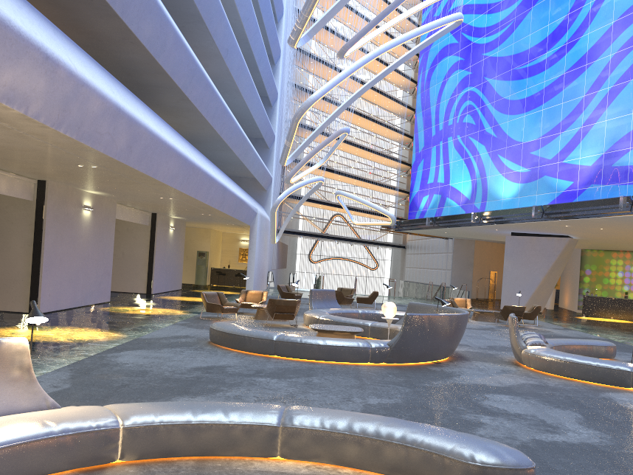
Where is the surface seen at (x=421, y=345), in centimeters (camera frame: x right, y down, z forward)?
(196, 202, 1208)

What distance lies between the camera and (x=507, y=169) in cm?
3176

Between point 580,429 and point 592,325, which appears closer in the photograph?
point 580,429

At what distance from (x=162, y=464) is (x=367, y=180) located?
166 feet

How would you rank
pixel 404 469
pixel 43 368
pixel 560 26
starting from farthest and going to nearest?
1. pixel 560 26
2. pixel 43 368
3. pixel 404 469

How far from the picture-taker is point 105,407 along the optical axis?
5717 mm

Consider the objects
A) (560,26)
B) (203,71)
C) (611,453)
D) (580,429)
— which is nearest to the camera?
(611,453)

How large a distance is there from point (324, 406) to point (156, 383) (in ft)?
7.93

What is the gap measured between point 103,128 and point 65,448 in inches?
283

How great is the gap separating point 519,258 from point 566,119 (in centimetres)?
872

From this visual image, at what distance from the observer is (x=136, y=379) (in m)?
9.07

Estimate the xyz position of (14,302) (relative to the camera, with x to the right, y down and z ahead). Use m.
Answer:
(-7.74, 1.66, 16.88)

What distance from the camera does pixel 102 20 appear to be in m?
14.5

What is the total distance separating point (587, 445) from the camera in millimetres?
6980

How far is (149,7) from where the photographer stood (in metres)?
13.0

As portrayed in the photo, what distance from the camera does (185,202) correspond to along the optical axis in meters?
21.3

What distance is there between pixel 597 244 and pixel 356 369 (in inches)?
1132

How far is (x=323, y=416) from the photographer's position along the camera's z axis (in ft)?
19.1

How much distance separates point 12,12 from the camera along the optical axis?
25.3ft

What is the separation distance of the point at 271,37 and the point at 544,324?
21408 millimetres

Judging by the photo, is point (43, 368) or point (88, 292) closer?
point (43, 368)

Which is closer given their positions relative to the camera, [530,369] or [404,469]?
[404,469]

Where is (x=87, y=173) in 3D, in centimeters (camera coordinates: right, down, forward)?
(-517, -143, 1495)
